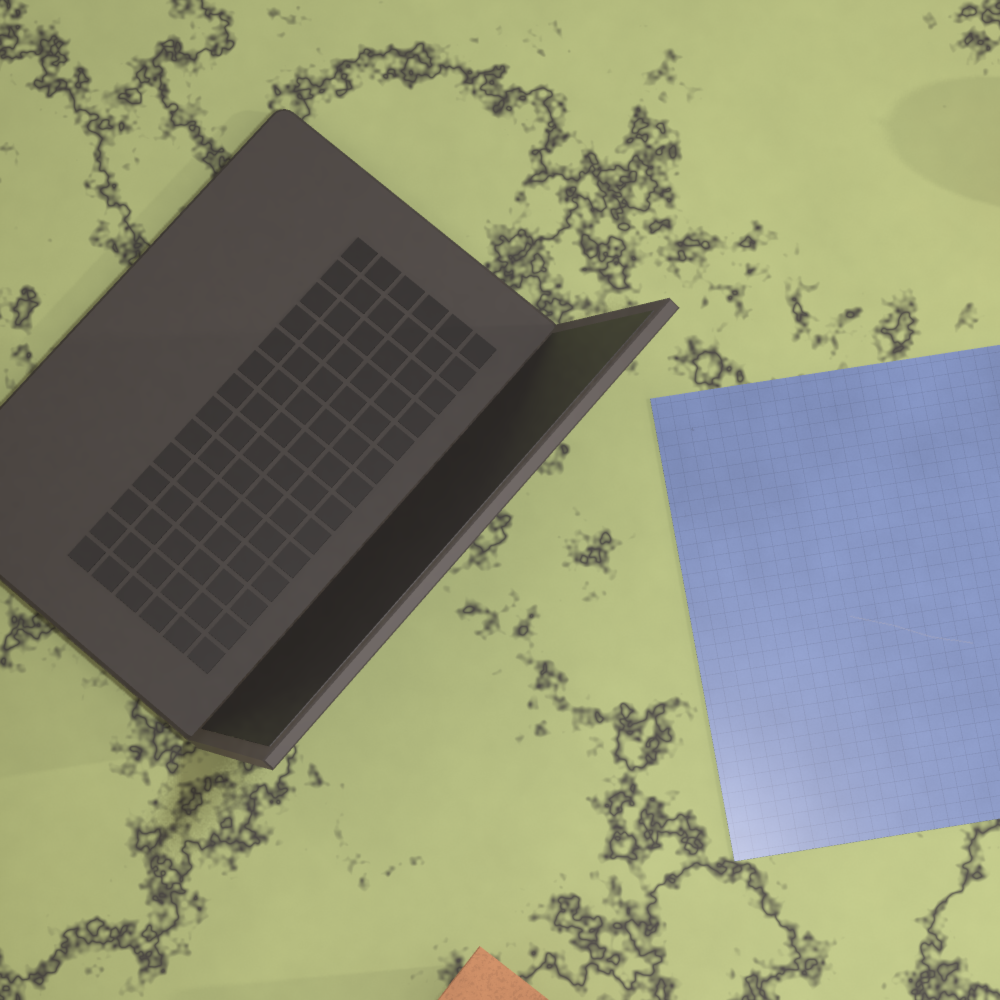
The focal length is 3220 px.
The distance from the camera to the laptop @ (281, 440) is 1.9 m.
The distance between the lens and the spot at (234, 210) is 2.0 m.
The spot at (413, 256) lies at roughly 2.0 m from the camera.
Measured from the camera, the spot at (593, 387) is 1.7 m away.
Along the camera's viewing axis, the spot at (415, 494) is 1.9 m out.
